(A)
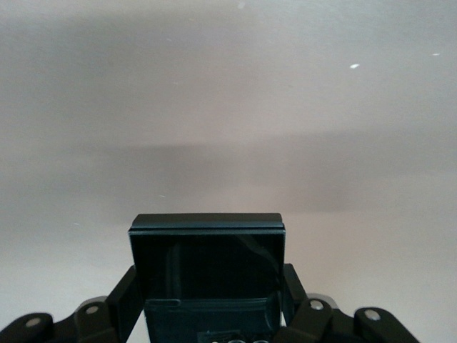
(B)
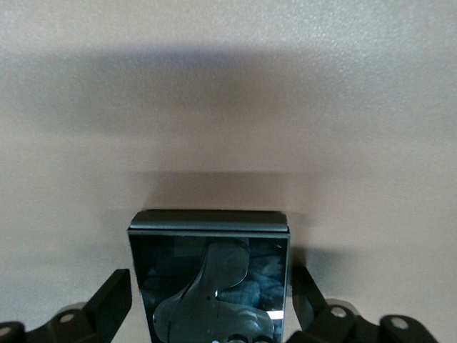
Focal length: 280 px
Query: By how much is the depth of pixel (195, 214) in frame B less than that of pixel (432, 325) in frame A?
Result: 264mm
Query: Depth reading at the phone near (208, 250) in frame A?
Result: 132mm
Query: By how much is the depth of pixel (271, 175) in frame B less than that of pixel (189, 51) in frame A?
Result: 82mm
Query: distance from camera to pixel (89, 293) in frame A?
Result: 352mm
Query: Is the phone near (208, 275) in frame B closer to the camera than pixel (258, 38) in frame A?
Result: yes
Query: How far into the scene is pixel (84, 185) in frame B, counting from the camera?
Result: 135mm
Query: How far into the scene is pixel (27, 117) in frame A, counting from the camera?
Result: 233mm
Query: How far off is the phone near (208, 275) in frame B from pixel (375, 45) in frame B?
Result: 119mm
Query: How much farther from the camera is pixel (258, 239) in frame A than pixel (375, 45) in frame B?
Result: 26mm
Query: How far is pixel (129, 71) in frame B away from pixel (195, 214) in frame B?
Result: 70mm
